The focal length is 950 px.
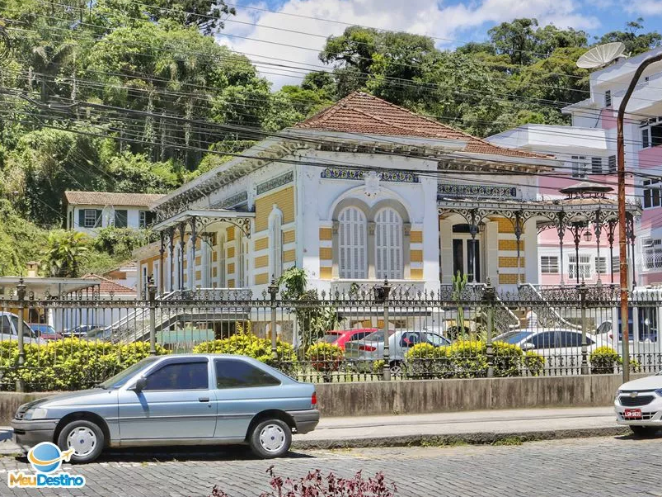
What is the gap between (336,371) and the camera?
18.8 m

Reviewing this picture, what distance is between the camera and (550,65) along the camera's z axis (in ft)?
240

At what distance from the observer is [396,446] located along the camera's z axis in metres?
15.3

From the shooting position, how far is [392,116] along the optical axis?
110ft

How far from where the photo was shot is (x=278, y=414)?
13.5 m

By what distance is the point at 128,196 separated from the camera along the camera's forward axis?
227 feet

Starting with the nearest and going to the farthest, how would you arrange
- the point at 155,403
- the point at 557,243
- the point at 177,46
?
the point at 155,403, the point at 557,243, the point at 177,46

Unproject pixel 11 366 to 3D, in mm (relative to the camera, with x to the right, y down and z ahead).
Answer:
(-5676, 2085, 16921)

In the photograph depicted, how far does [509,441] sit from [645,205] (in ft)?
120

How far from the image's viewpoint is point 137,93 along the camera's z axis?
74517mm

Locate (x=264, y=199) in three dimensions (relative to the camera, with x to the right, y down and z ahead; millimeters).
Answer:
(-2341, -1720, 33409)

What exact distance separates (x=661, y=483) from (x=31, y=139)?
62.3 meters

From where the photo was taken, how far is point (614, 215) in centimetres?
3448

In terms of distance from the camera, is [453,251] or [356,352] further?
[453,251]

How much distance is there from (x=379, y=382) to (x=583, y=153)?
37956mm

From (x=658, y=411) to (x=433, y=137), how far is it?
16.8m

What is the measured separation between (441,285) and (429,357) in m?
13.8

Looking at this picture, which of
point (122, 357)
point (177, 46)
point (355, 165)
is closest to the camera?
point (122, 357)

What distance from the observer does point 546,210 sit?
3339cm

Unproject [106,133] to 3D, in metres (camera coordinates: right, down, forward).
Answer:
(-16.56, -8.50, 70.40)

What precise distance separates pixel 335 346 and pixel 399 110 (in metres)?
17.2

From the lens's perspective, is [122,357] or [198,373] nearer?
[198,373]
